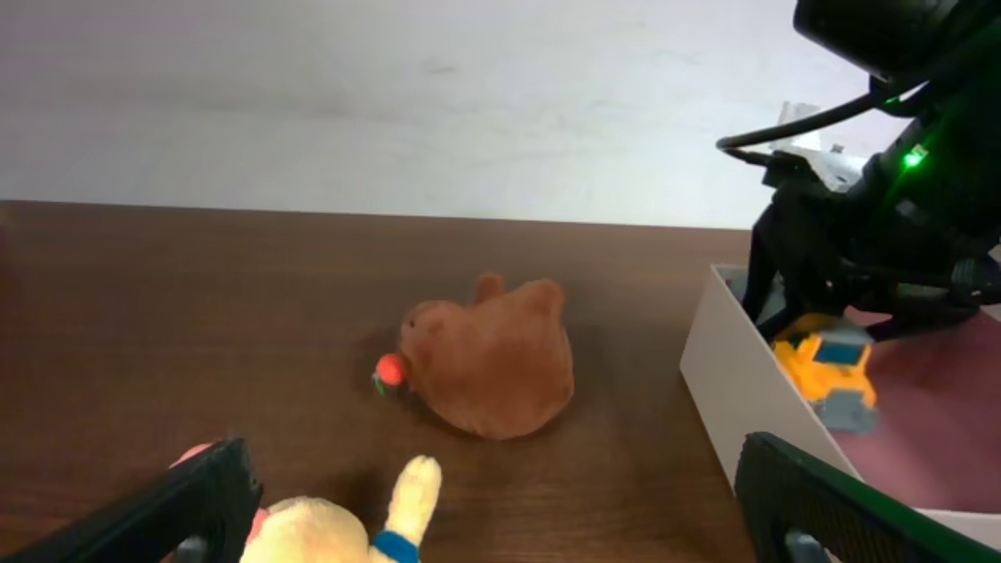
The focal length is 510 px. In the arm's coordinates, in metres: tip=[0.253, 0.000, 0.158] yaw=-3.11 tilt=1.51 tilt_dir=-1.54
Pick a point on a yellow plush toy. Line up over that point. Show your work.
Yellow plush toy: at (310, 532)
Going straight down, the gripper lands: below the image
Gap right in the image ≈ -0.067 m
Gap up in the image ≈ 0.057 m
Image right, in the arm's axes = (cos(yaw), sin(yaw)) = (cos(-3.11), sin(-3.11)) = (-1.000, -0.032)
Image up, in the arm's axes = (-sin(yaw), cos(yaw)) = (0.032, -1.000)
Move = gap right * image right + gap up * image up = -0.067 * (-1.000, -0.032) + 0.057 * (0.032, -1.000) = (0.069, -0.055) m
Target = tip + move = (0.253, 0.000) + (0.069, -0.055) = (0.322, -0.055) m
Distance to move = sqrt(0.069^2 + (-0.055)^2) = 0.088 m
Lined up to begin with (within 0.02 m)? 0.088 >= 0.02, so no
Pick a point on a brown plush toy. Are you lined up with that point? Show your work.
Brown plush toy: at (485, 365)
Going straight down, the gripper lands: below the image
Gap right in the image ≈ -0.002 m
Gap up in the image ≈ 0.168 m
Image right, in the arm's axes = (cos(yaw), sin(yaw)) = (cos(-3.11), sin(-3.11)) = (-1.000, -0.032)
Image up, in the arm's axes = (-sin(yaw), cos(yaw)) = (0.032, -1.000)
Move = gap right * image right + gap up * image up = -0.002 * (-1.000, -0.032) + 0.168 * (0.032, -1.000) = (0.007, -0.168) m
Target = tip + move = (0.253, 0.000) + (0.007, -0.168) = (0.260, -0.168) m
Distance to move = sqrt(0.007^2 + (-0.168)^2) = 0.168 m
Lined up (within 0.02 m)? 0.168 >= 0.02, so no
